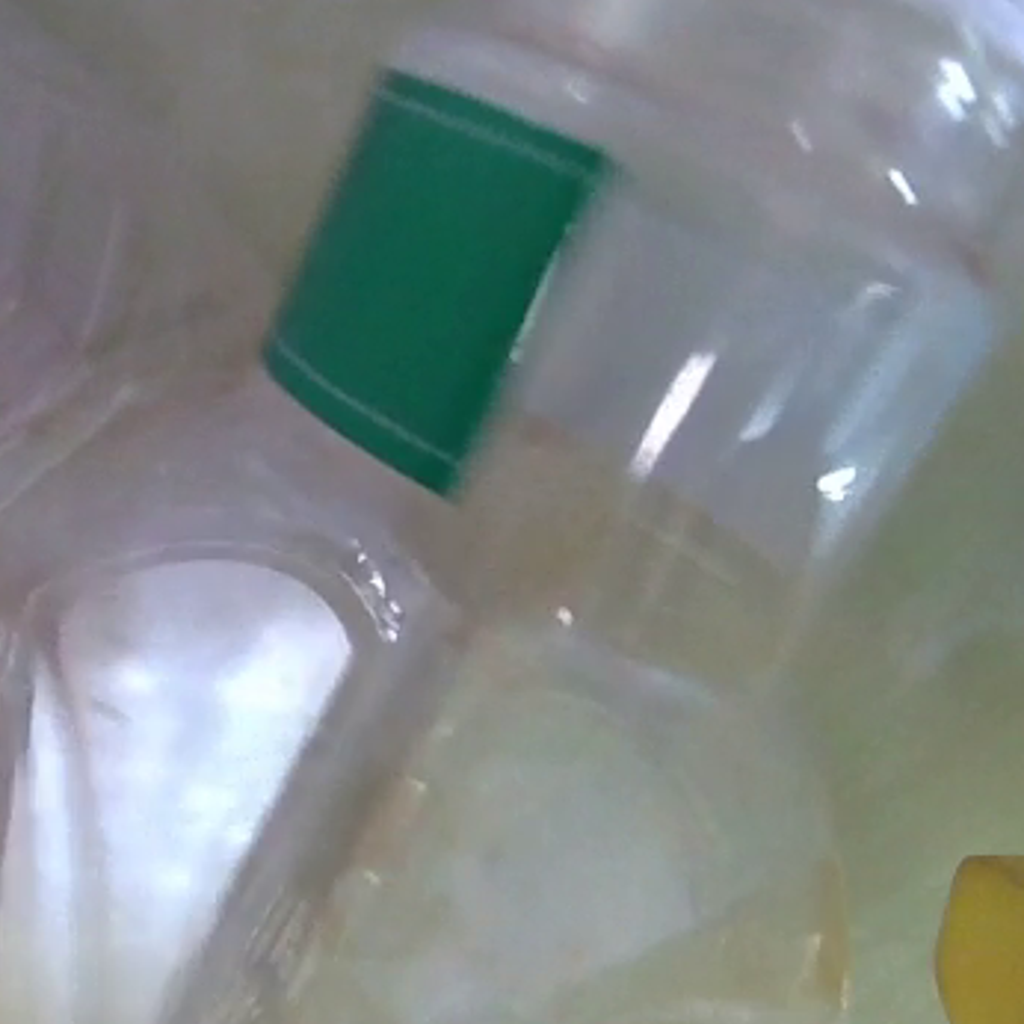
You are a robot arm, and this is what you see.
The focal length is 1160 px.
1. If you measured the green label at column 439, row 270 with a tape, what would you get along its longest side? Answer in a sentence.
The longest visible dimension of the green label at column 439, row 270 is 0.034 m.
